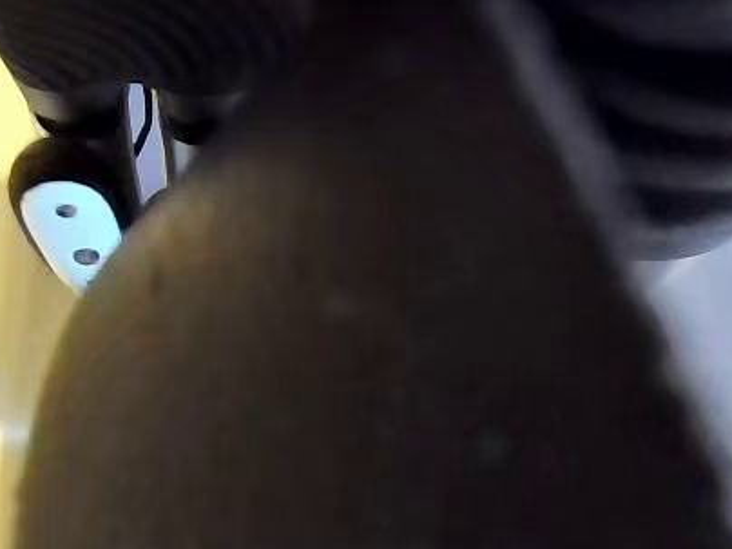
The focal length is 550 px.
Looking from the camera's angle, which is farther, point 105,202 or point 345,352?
point 105,202

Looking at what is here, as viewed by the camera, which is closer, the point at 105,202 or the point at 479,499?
the point at 479,499

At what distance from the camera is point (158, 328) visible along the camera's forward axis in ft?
0.25

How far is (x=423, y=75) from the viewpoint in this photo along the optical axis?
66 millimetres

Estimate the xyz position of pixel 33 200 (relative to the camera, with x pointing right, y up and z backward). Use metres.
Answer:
(-0.064, 0.014, -0.104)

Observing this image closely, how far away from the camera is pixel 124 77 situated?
8.6cm

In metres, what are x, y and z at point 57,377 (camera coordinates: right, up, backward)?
(-0.056, -0.019, -0.094)

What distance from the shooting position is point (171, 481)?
7.7 cm

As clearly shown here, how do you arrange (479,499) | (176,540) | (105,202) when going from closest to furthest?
(479,499) → (176,540) → (105,202)

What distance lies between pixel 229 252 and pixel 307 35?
2.8 centimetres

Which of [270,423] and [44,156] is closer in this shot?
[270,423]

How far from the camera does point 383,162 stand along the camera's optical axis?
66 millimetres

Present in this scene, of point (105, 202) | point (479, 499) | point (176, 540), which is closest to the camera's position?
point (479, 499)

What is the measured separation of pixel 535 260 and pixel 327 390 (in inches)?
1.06

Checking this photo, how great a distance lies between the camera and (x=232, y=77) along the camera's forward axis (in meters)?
0.08

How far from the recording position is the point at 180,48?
79 millimetres

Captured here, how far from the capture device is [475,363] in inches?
2.17

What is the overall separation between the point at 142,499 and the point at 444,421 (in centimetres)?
5.4

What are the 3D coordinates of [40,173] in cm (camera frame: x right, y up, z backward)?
(-6.1, 1.9, -10.2)

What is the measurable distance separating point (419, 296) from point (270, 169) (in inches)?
1.08

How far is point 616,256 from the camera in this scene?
0.05 metres
